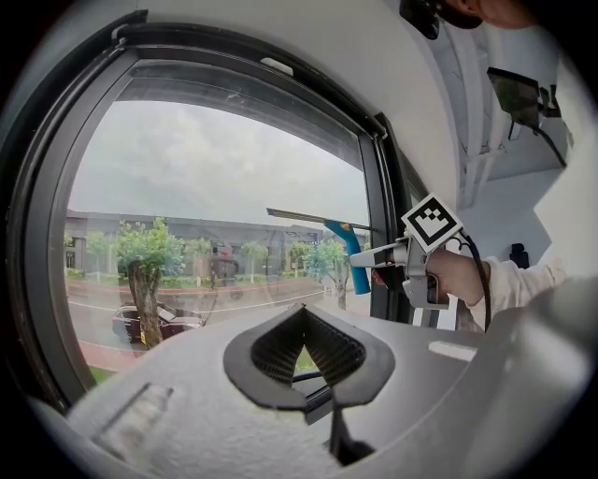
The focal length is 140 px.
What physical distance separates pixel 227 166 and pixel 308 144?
22.5 cm

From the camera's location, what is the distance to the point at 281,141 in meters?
0.298

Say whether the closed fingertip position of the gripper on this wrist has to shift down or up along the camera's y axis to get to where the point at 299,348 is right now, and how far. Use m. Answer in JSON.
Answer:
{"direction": "down", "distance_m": 0.034}

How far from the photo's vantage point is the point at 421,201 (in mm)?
166

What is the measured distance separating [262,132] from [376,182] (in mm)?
378

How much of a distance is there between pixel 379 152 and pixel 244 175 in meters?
0.455

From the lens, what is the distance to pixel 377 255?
0.715ft

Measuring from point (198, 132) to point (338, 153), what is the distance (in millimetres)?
382

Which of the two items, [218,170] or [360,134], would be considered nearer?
[218,170]

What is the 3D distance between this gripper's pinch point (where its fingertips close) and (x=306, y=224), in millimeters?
230

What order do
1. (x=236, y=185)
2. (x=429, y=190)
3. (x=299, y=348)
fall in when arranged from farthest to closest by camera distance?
(x=429, y=190), (x=236, y=185), (x=299, y=348)

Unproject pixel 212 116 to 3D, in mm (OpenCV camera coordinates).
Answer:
(-183, -247, 210)

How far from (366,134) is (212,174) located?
492 millimetres

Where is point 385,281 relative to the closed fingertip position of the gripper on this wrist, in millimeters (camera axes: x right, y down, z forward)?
(157, 35, 137)

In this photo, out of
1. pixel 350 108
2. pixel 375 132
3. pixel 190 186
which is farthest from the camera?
pixel 375 132

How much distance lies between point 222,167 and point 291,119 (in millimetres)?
237

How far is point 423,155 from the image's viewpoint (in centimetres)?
63.6

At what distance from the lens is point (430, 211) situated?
155 millimetres

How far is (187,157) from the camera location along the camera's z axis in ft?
0.625

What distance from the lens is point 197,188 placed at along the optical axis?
8.01 inches

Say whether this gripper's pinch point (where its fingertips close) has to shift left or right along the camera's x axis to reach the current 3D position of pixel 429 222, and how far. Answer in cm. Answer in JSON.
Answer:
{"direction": "right", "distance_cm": 16.8}

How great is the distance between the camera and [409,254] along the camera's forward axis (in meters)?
0.172

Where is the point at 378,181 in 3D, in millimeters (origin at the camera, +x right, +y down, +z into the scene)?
(258, -181, 419)

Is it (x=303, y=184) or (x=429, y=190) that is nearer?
(x=303, y=184)

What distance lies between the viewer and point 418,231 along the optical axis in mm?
164

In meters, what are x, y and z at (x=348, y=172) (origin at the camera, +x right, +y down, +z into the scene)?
(0.151, -0.206, 0.423)

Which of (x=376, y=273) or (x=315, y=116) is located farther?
(x=315, y=116)
